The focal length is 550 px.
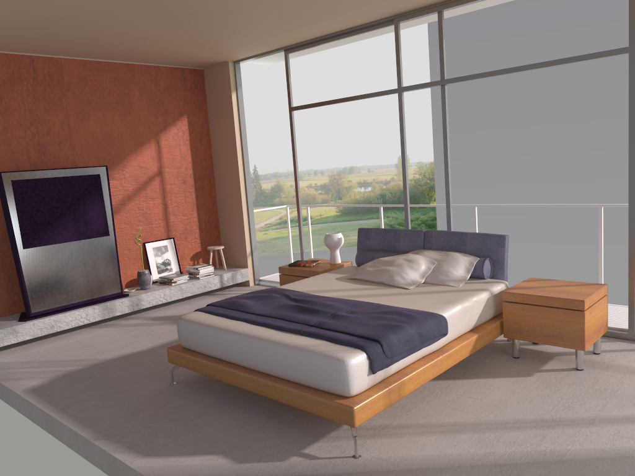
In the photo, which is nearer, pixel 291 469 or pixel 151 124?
pixel 291 469

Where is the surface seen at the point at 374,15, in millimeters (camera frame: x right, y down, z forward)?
(586, -2301, 5675)

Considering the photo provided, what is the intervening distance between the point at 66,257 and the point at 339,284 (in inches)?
126

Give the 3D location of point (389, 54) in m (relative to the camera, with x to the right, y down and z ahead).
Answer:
(3.23, -8.22, 24.57)

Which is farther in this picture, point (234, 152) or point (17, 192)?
point (234, 152)

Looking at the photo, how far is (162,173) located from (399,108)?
343 centimetres

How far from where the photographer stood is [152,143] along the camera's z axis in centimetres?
736

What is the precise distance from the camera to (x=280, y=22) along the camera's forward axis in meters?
5.68

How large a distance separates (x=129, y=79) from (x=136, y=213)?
1726mm

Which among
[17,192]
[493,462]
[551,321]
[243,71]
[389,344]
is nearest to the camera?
[493,462]

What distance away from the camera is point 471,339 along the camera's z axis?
13.6 ft

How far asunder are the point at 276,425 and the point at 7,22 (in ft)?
14.0

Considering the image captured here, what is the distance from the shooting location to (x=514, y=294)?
14.3 feet

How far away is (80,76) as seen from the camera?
663 cm

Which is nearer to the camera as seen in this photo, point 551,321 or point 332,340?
point 332,340

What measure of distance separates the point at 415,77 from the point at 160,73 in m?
19.3

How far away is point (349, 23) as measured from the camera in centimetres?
593

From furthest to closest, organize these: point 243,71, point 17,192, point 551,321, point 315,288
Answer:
point 243,71
point 17,192
point 315,288
point 551,321

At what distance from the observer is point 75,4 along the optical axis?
4.59 m

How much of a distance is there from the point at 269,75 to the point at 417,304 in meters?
21.4

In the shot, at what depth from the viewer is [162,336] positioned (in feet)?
19.1

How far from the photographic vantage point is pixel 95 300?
251 inches

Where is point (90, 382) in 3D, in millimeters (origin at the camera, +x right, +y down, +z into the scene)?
(-1931, 1230, 4672)
